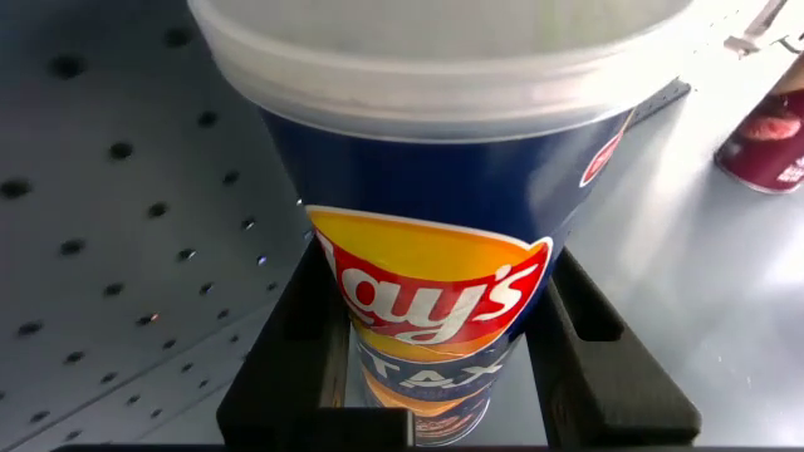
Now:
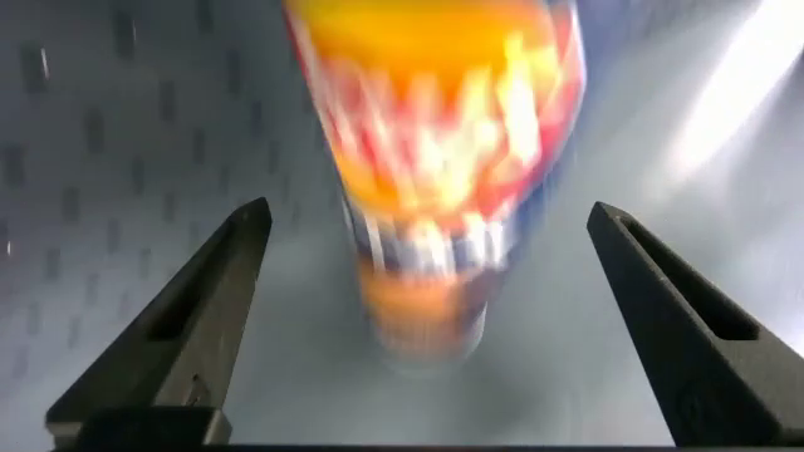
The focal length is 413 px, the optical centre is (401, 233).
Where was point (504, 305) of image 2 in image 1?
[493, 412]
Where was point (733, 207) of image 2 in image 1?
[682, 301]
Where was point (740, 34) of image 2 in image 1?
[662, 143]
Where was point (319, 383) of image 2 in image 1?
out of view
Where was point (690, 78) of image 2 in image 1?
[629, 182]
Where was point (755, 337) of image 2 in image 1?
on the gripper
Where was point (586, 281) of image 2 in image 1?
hidden
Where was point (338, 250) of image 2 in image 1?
hidden
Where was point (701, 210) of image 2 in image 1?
[657, 304]
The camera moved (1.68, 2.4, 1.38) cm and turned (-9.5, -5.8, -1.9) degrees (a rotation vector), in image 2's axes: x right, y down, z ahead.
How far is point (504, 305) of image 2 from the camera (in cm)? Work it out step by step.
In image 1: (493, 412)
Lens distortion: small
Corrected for the turn = (493, 412) rotated by (9.5, 5.8, 1.9) degrees = (527, 342)
Disparity in y = 342 − 305 = 37 px
Pixels from centre = 342 − 233 = 109 px
Depth = (focal length × move down − pixels from centre × move ahead) / disparity = (413 × 2.4 − 109 × 1.38) / 37 = (991.2 − 150.42) / 37 = 840.78 / 37 = 22.7 cm
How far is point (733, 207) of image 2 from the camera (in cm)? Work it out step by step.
In image 1: (682, 301)
Lens distortion: small
Corrected for the turn = (682, 301) rotated by (9.5, 5.8, 1.9) degrees = (741, 245)
Disparity in y = 245 − 207 = 38 px
Pixels from centre = 245 − 233 = 12 px
Depth = (focal length × move down − pixels from centre × move ahead) / disparity = (413 × 2.4 − 12 × 1.38) / 38 = (991.2 − 16.56) / 38 = 974.64 / 38 = 25.6 cm
